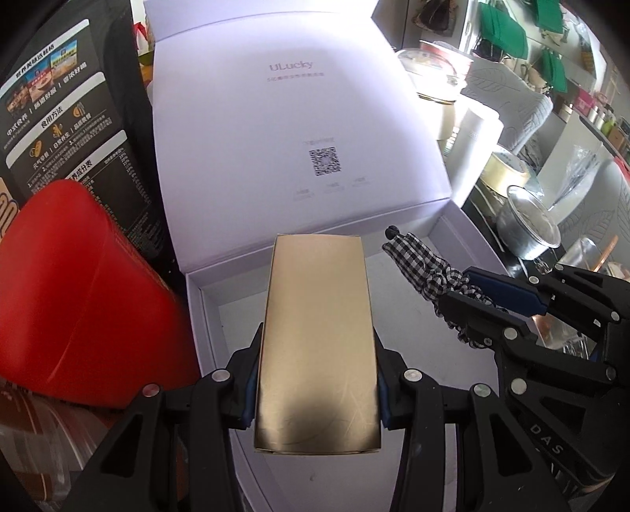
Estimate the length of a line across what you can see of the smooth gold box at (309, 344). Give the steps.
Actual size ≈ 4.3 cm
Edges: (262, 344), (374, 344)
Size in the image = 374 - 262 = 112 px
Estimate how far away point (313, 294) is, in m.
0.10
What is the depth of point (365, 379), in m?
0.08
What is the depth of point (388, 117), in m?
0.16
